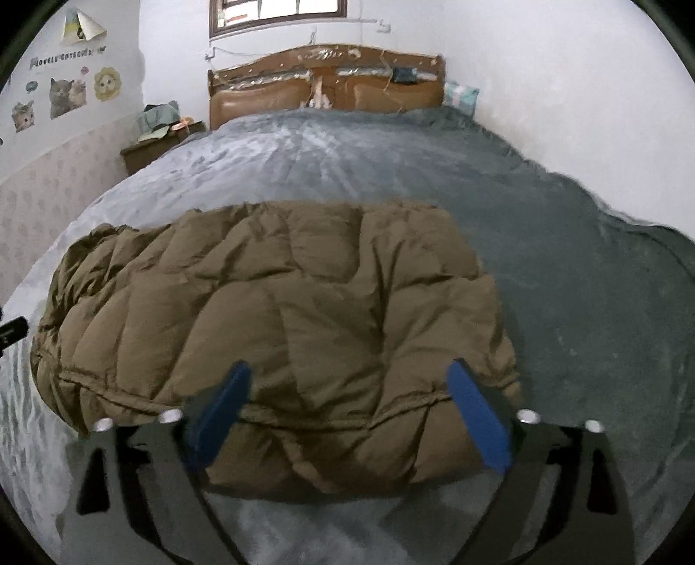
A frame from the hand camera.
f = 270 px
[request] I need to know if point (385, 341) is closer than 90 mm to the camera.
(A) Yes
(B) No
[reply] (B)
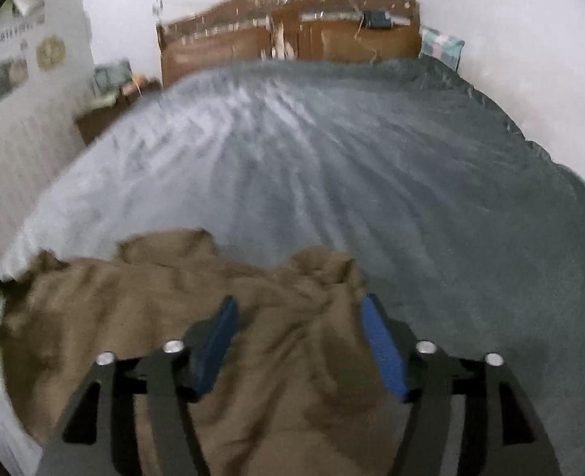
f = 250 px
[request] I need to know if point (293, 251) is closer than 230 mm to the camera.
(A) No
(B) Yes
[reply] (A)
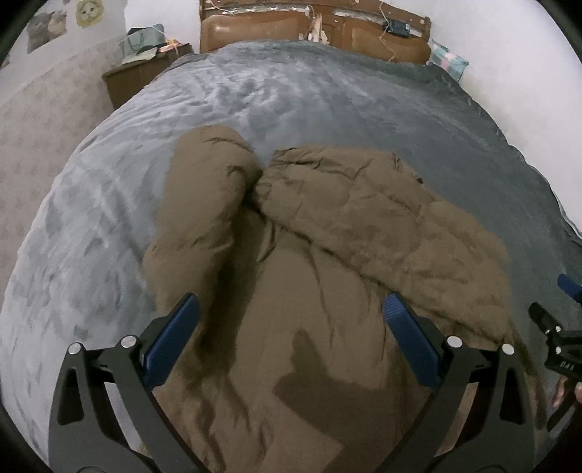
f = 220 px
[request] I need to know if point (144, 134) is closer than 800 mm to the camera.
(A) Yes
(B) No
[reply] (A)
